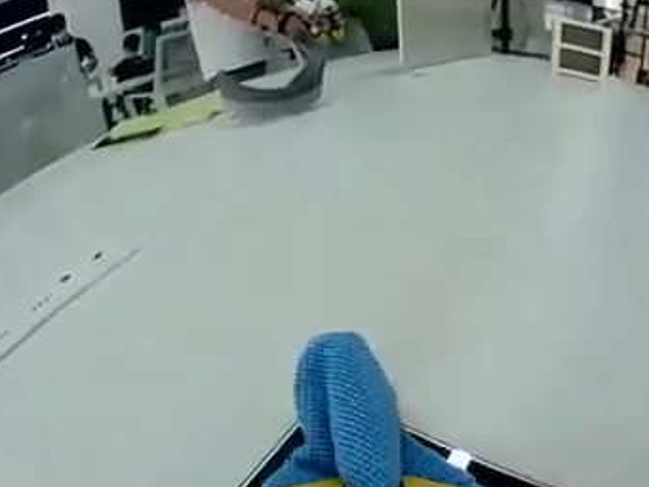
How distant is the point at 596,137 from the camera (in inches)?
17.46

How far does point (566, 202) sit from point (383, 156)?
18.2 centimetres

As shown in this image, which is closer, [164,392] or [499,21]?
[164,392]

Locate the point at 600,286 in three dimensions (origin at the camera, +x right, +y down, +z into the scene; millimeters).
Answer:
(162, 20, 196)

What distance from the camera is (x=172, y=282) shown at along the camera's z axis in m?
0.249

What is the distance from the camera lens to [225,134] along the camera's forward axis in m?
0.554

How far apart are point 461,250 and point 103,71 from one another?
420.3 cm

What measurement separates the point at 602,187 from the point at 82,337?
0.437m

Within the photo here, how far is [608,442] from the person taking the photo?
11.7 centimetres

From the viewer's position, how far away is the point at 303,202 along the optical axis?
32.0 cm

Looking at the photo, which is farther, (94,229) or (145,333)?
(94,229)

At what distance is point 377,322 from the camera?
0.196 m

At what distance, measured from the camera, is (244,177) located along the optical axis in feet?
1.271

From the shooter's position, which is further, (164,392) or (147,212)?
(147,212)

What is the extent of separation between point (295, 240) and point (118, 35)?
4.175 meters

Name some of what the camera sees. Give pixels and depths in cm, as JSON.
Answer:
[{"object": "blue knitted cleaning cloth", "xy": [354, 467], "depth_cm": 9.4}, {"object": "wide white worktop", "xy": [491, 219], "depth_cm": 26.9}]

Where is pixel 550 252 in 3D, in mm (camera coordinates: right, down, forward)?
(145, 2, 231)

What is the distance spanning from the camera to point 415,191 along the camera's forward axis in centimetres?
31.9
